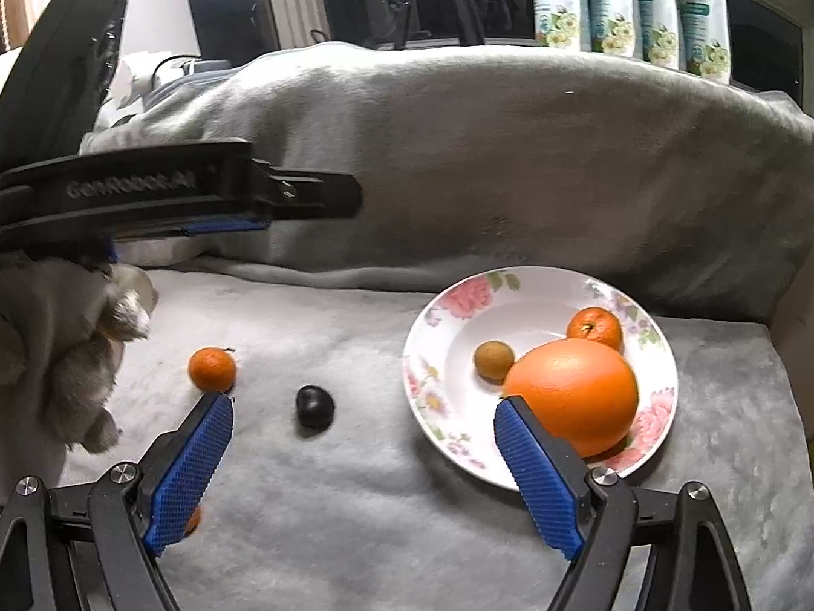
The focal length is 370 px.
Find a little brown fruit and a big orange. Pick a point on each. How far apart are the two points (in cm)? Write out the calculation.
Little brown fruit: at (493, 360), depth ≈ 21.8 cm
Big orange: at (576, 394), depth ≈ 14.6 cm
Offset across the image ≈ 1.8 cm
Depth offset = 21.8 - 14.6 = 7.2 cm
Straight-line distance = sqrt(offset across the image^2 + depth offset^2) = sqrt(1.8^2 + 7.2^2) = 7.4 cm
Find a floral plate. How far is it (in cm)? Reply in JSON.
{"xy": [422, 394], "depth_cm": 20.4}
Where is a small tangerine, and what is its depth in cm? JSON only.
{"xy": [595, 327], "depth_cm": 20.1}
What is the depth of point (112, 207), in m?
0.074
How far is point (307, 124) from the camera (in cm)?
26.8
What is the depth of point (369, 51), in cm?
24.9
